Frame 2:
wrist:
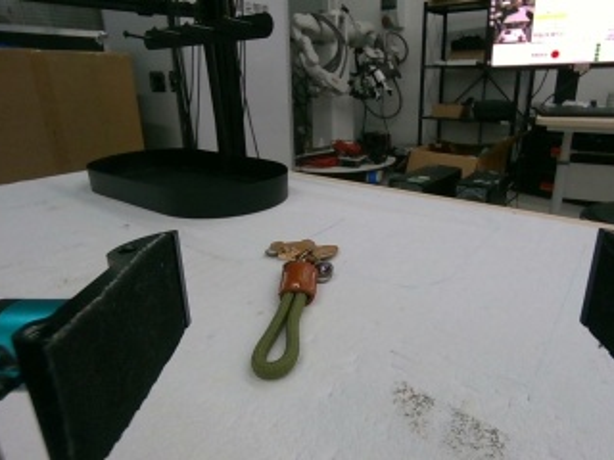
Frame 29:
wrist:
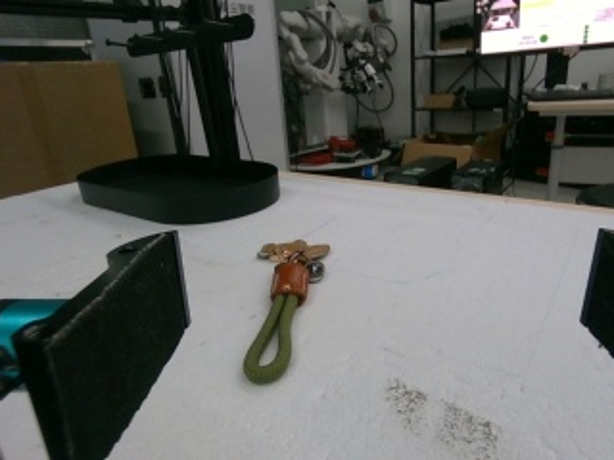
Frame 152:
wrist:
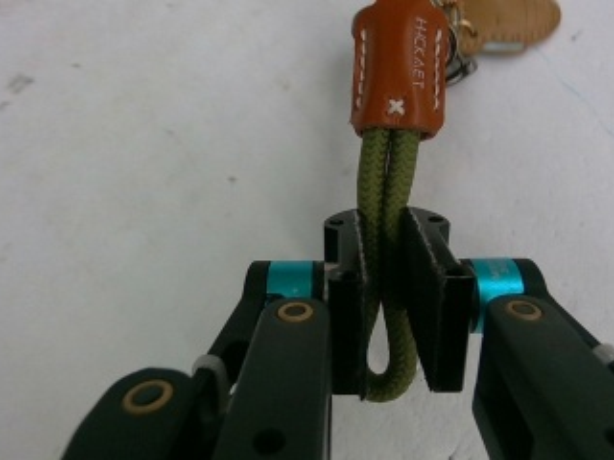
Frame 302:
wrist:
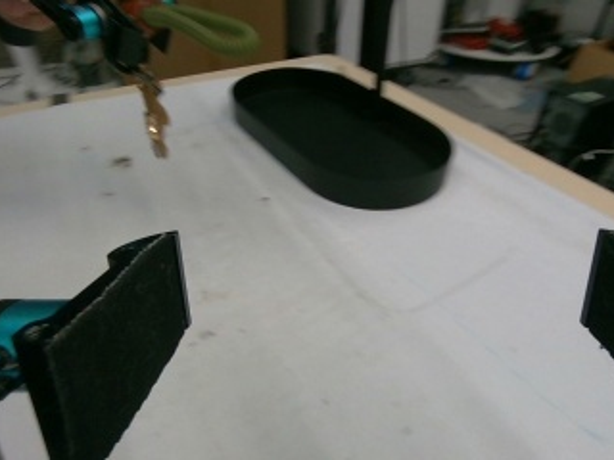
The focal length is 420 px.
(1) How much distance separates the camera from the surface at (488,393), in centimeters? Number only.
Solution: 22
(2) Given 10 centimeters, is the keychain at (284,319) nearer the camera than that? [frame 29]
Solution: no
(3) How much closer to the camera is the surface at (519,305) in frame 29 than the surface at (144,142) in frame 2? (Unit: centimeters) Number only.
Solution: 199
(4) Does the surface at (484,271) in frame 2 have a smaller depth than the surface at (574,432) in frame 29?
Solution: no
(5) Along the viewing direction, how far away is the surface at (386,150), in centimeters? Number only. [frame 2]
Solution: 323
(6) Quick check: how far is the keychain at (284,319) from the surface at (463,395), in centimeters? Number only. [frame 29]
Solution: 10
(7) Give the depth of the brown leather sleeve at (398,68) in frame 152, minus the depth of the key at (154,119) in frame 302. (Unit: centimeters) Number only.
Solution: -19
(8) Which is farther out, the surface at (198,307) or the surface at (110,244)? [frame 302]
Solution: surface at (110,244)
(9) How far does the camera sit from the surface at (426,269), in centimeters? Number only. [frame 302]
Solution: 30
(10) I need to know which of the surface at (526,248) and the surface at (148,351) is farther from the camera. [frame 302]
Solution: surface at (526,248)
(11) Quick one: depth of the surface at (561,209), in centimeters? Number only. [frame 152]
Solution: 12
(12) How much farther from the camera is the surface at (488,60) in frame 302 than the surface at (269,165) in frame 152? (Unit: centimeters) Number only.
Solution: 246
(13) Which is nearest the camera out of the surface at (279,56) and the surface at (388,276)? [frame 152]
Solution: surface at (388,276)
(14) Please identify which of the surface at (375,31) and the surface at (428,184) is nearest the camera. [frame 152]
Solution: surface at (375,31)
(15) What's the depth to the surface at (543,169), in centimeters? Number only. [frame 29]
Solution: 247
